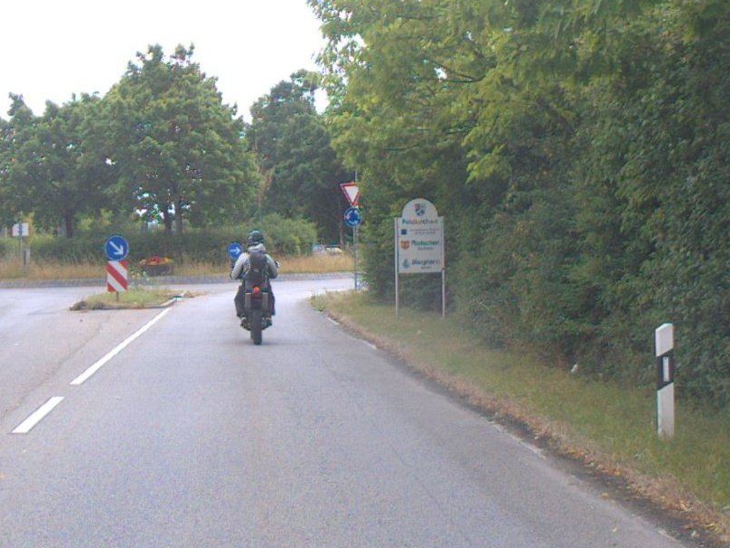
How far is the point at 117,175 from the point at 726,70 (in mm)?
56376

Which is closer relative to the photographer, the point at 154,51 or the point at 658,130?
the point at 658,130

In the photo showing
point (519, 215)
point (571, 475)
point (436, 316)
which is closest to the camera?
point (571, 475)

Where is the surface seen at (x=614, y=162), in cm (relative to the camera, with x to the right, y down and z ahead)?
(276, -118, 1645)

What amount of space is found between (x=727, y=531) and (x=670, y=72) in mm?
6893

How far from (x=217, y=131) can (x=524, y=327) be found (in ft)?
138

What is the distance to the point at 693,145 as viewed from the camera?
45.0 ft

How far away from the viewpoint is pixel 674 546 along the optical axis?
25.6 feet

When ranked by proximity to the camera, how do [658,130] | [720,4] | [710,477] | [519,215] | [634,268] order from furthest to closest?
[519,215] > [634,268] > [658,130] > [720,4] > [710,477]

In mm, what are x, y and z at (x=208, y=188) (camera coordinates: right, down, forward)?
(-6568, -3419, 60711)

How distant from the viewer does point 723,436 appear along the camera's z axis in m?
11.8

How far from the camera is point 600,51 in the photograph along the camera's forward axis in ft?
42.4

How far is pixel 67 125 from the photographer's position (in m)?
68.6

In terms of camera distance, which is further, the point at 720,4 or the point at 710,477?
the point at 720,4

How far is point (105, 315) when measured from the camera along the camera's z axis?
107 feet

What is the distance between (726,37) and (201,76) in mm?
51250

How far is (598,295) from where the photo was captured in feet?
58.2

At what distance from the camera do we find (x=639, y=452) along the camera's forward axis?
10.6m

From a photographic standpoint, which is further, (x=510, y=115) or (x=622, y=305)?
(x=510, y=115)

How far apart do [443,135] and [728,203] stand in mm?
14894

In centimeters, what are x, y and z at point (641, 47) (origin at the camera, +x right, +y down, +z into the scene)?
(275, -216, 1475)

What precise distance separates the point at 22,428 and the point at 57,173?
5398 cm

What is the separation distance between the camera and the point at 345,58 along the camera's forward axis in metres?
22.2
